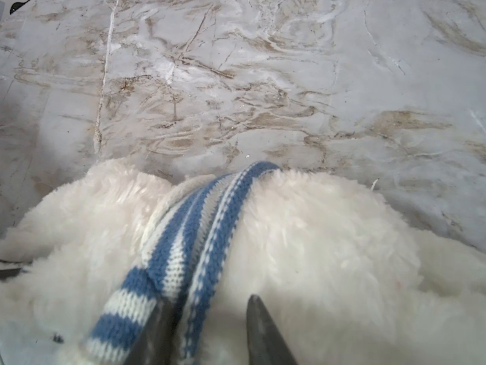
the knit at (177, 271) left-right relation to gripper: Left.
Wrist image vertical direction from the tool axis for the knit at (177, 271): Up.
